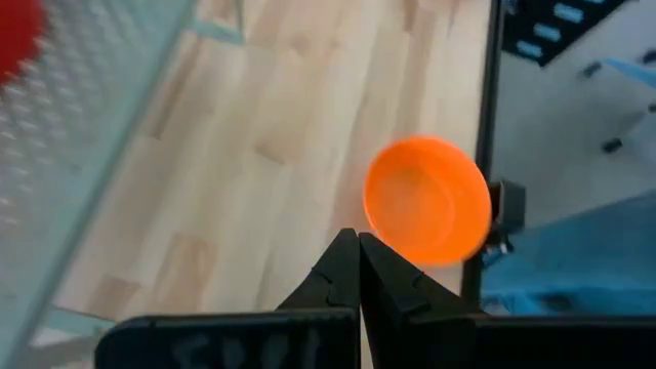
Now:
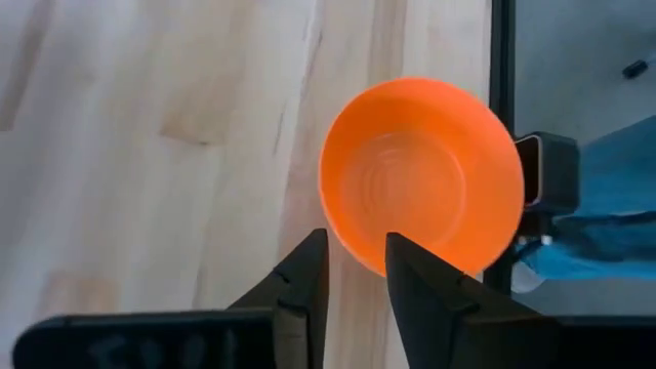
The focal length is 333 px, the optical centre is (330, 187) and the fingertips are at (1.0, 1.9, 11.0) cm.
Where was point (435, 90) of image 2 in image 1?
[440, 147]
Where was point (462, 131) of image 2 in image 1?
[455, 175]
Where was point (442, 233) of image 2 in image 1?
[437, 239]
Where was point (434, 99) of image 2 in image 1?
[439, 152]
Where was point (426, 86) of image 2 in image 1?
[435, 144]
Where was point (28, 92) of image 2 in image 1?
[171, 117]
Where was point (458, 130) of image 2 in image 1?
[452, 174]
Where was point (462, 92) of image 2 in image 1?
[458, 150]
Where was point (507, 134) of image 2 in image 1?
[483, 180]
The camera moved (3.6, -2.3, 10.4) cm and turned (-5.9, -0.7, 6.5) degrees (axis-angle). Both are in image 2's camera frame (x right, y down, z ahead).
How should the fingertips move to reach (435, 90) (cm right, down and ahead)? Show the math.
In image 1: (440, 147)
Lens distortion: small
Corrected for the turn = (440, 147) rotated by (5.9, 0.7, -6.5) degrees = (439, 99)
Disparity in y = 99 - 90 = 9 px, too small to triangulate
Estimated depth ≈ 20.0 cm
Right of the camera = (x - centre x) × depth / focal length = (435 - 330) × 20.0 / 333 = 6.3 cm
Down from the camera = (y - centre y) × depth / focal length = (90 - 187) × 20.0 / 333 = -5.8 cm
From the fingertips = (right, down, depth) - fingertips = (6.3, -5.8, 20.0) - (1.0, 1.9, 11.0) = (5.3, -7.7, 9.0) cm
Between the fingers? no
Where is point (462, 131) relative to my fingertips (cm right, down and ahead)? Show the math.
In image 1: (455, 175)
Lens distortion: small
Corrected for the turn = (455, 175) rotated by (5.9, 0.7, -6.5) degrees = (457, 126)
Disparity in x = 457 - 462 = -5 px, too small to triangulate
Estimated depth ≈ 21.5 cm
Right of the camera = (x - centre x) × depth / focal length = (462 - 330) × 21.5 / 333 = 8.5 cm
Down from the camera = (y - centre y) × depth / focal length = (131 - 187) × 21.5 / 333 = -3.6 cm
From the fingertips = (right, down, depth) - fingertips = (8.5, -3.6, 21.5) - (1.0, 1.9, 11.0) = (7.5, -5.5, 10.5) cm
Between the fingers? no
